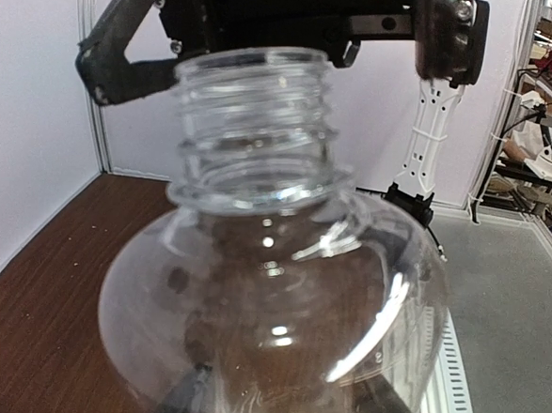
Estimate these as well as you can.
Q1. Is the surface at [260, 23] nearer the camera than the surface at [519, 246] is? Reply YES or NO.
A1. YES

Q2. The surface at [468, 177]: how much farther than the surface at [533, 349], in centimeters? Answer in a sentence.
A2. Along the optical axis, the surface at [468, 177] is offset behind the surface at [533, 349] by 30.9 centimetres.

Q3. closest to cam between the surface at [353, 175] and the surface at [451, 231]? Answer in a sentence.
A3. Between the surface at [353, 175] and the surface at [451, 231], the lens is nearest to the surface at [451, 231].

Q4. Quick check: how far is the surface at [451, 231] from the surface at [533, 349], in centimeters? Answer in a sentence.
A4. The vector from the surface at [451, 231] to the surface at [533, 349] has a length of 33.6 centimetres.

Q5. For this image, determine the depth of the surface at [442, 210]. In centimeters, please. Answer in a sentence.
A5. In this image, the depth of the surface at [442, 210] is roughly 72.5 centimetres.

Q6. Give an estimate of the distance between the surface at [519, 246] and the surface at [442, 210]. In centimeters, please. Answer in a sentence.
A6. The 3D distance between the surface at [519, 246] and the surface at [442, 210] comes to 22.6 centimetres.

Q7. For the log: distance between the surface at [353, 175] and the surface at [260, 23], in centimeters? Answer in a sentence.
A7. The estimated distance from the surface at [260, 23] to the surface at [353, 175] is 67.4 centimetres.

